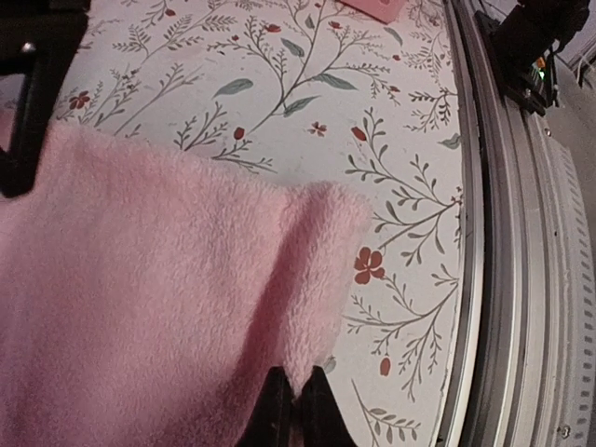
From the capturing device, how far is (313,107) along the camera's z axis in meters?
0.182

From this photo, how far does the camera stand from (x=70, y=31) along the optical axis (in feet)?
0.277

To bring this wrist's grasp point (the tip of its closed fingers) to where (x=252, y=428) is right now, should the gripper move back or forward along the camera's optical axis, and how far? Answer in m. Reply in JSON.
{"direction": "back", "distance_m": 0.033}

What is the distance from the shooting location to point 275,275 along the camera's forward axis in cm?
11.1

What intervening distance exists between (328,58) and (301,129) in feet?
0.246

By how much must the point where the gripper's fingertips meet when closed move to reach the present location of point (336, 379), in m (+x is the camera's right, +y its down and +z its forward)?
(0.018, 0.018, 0.031)

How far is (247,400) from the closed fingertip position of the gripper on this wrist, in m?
0.021

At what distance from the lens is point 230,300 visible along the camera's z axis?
11.1 cm

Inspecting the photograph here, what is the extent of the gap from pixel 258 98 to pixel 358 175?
0.073 m

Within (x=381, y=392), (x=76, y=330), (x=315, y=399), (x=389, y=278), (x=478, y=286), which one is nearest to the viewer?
(x=315, y=399)

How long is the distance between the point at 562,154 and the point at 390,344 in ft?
0.963

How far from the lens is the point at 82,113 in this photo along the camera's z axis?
0.145 meters

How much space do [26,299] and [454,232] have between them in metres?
0.218

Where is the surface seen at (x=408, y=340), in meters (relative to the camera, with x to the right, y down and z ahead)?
(0.055, 0.059, 0.139)

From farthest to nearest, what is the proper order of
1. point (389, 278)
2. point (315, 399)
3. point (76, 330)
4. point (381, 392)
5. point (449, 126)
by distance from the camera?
point (449, 126) → point (389, 278) → point (381, 392) → point (76, 330) → point (315, 399)

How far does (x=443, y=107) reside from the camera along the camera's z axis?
21.7 cm

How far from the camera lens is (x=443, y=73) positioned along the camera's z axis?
0.239 metres

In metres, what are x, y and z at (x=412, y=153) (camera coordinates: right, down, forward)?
(0.073, -0.041, 0.187)

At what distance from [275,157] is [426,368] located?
131 millimetres

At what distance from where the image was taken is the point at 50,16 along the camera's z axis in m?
0.074

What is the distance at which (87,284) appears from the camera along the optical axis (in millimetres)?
102

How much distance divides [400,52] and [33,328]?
0.302m

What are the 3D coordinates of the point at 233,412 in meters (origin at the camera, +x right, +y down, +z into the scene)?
(-0.022, 0.068, 0.097)

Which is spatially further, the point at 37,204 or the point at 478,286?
the point at 478,286

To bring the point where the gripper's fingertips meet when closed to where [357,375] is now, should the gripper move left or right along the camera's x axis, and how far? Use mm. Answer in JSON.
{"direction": "right", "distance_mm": 27}

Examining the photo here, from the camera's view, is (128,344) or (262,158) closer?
(128,344)

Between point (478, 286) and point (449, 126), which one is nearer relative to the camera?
point (478, 286)
